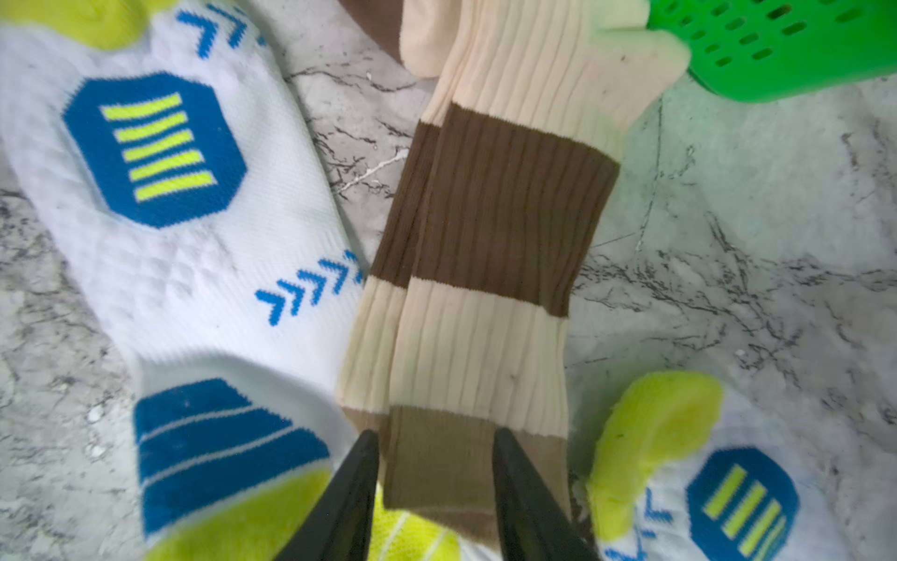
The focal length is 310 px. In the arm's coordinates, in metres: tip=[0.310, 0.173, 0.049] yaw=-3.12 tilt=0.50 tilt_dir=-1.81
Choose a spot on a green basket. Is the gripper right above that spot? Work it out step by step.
Green basket: pixel (771, 49)
Going straight down, the gripper lands at: (435, 436)
Error right in the picture: about 0.117 m
Error up in the picture: about 0.124 m
Picture right, in the arm's axes = (cos(yaw), sin(yaw)) = (cos(-3.12), sin(-3.12)) = (-1.000, -0.022)
Picture up, in the arm's axes = (-sin(yaw), cos(yaw)) = (0.022, -1.000)
Move = error right * picture right + error up * picture up = 0.117 * (-1.000, -0.022) + 0.124 * (0.022, -1.000) = (-0.114, -0.127) m
New position = tip + move = (0.310, 0.173) + (-0.114, -0.127) = (0.196, 0.046) m
Length of the move = sqrt((-0.114)^2 + (-0.127)^2) = 0.171 m
Lined up (within 0.02 m)? 0.171 >= 0.02, so no
